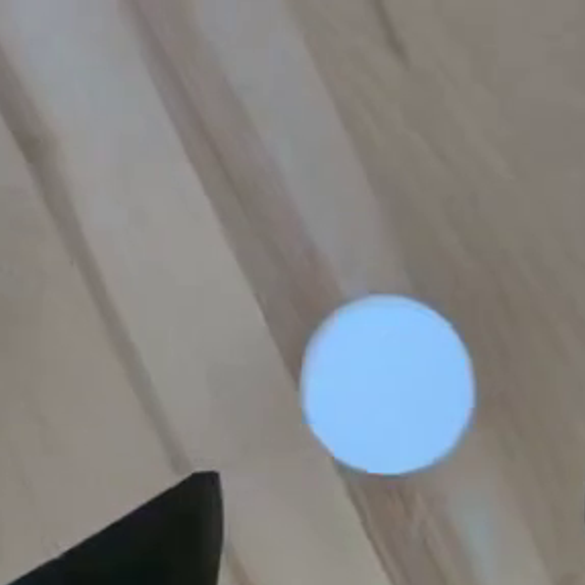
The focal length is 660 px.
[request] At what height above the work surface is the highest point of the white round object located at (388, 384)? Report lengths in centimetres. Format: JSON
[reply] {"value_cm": 7.2}
